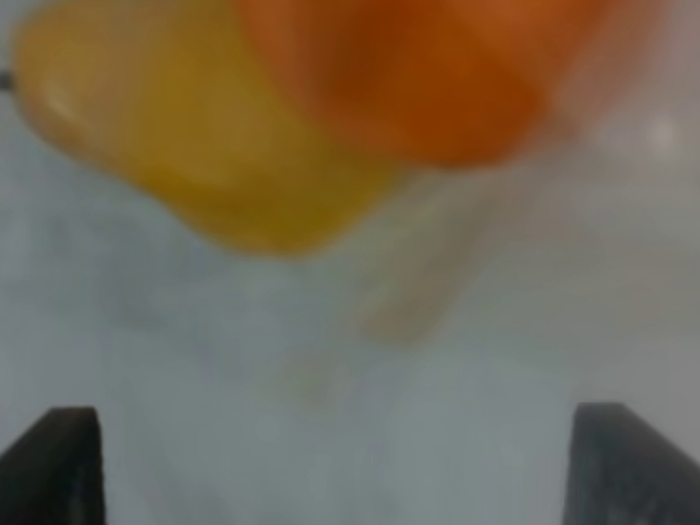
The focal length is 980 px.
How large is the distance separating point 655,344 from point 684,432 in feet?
0.057

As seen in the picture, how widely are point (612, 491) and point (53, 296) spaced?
0.275 metres

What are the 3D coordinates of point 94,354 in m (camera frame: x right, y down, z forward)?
(-0.087, 0.031, 0.335)

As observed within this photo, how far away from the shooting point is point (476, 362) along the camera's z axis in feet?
0.732

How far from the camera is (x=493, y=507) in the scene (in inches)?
8.78

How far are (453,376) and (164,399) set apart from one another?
4.60 inches

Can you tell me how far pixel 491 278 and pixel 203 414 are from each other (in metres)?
0.117

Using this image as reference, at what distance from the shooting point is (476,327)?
0.727ft

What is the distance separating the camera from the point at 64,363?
1.144 feet

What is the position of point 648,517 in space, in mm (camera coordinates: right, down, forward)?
(28, 24, 97)

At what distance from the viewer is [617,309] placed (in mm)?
198

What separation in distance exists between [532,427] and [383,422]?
44mm

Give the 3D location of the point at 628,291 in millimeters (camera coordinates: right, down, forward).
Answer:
(54, 6, 195)

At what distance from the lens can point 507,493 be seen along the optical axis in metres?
0.219

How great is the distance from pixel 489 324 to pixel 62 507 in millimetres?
134

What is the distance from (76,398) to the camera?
0.348 m

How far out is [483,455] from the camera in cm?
22.3

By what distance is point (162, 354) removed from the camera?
0.306m
